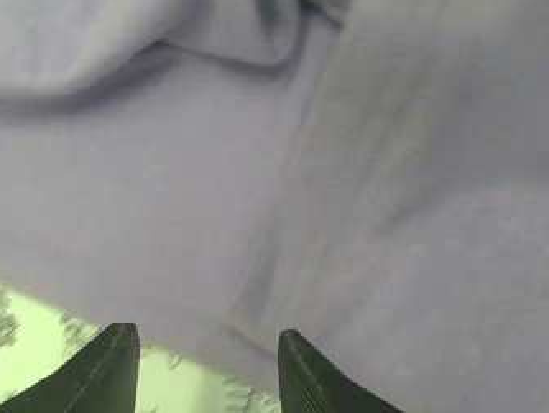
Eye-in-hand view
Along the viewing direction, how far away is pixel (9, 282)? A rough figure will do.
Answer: approximately 221 millimeters
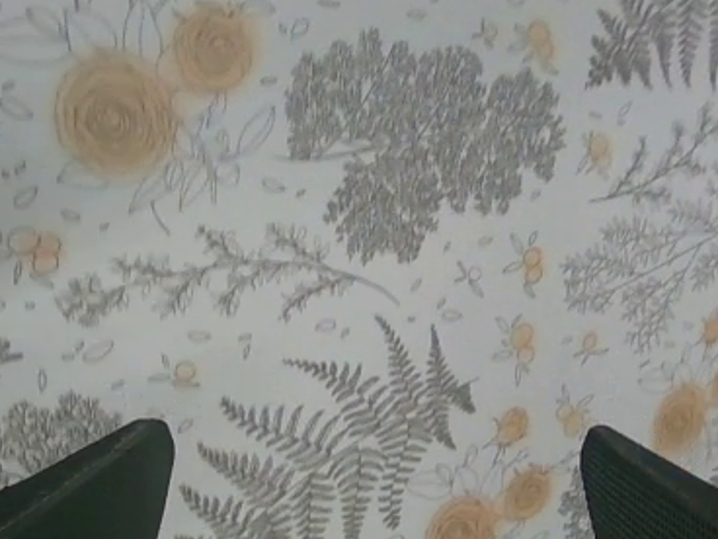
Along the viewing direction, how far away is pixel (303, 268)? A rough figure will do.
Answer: approximately 301 millimeters
